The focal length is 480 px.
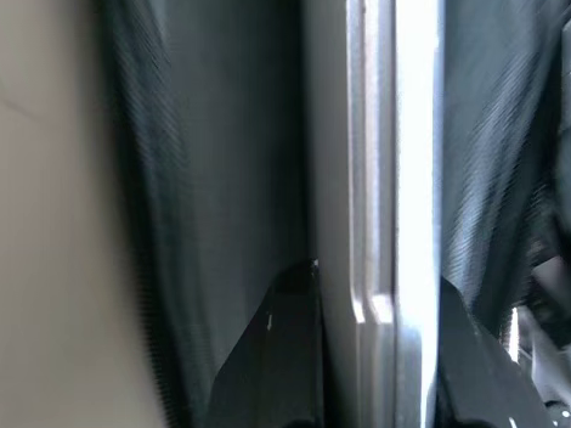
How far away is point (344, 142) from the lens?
6.0 cm

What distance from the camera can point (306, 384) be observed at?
6.0cm

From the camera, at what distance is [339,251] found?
0.207ft

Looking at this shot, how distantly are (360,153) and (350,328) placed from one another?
22 mm

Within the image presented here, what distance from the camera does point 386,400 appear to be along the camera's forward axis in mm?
59

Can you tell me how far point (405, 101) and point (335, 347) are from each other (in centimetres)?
3.3

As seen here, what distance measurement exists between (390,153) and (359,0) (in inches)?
0.74

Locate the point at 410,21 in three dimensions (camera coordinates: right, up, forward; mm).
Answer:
(15, 23, 56)

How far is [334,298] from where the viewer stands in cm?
6.5

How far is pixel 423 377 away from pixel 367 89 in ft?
0.118

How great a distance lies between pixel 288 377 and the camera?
6.2cm

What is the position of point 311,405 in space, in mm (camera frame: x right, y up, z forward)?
(3, -23, 58)

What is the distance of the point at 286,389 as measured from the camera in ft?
0.199

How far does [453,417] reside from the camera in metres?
0.058

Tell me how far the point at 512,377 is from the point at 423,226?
0.081 feet

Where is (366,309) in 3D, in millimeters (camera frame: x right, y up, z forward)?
(10, -12, 58)

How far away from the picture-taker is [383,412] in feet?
0.195
